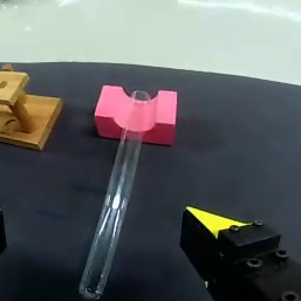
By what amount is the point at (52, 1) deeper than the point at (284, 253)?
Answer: approximately 1992 millimetres
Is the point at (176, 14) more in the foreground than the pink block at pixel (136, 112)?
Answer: no
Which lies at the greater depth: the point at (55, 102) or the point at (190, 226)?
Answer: the point at (55, 102)
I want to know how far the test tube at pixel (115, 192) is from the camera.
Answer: approximately 230 millimetres
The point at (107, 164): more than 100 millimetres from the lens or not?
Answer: yes
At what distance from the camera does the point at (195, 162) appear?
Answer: approximately 252 millimetres
